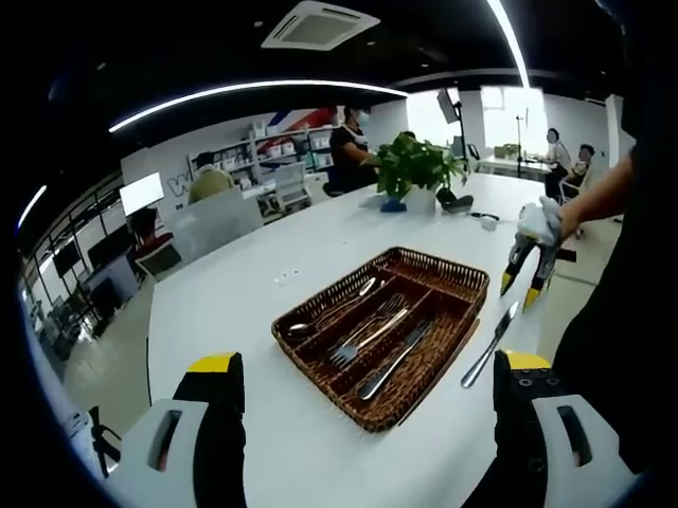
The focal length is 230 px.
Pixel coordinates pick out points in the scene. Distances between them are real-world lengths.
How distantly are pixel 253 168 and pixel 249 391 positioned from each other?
517.5cm

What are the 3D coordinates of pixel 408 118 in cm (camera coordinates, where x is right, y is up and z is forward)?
(129.7, 377.3, 494.4)

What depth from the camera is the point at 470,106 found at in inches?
156.80

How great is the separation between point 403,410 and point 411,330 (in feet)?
0.492

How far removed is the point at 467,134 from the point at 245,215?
5499mm

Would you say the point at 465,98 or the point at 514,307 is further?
the point at 465,98

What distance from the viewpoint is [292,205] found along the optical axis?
9.191ft

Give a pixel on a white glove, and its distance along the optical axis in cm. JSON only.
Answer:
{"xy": [540, 221], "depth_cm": 26.3}

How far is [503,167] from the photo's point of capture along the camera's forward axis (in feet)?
8.650

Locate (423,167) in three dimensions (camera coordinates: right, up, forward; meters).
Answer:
(0.227, 0.331, 0.725)

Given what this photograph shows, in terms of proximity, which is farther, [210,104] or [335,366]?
[210,104]

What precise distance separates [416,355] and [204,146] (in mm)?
5344

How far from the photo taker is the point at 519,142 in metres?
2.168

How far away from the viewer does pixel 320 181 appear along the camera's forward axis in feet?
9.812

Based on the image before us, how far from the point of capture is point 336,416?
249 millimetres

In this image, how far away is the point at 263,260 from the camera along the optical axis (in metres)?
0.715

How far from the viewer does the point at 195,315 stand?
47.8cm
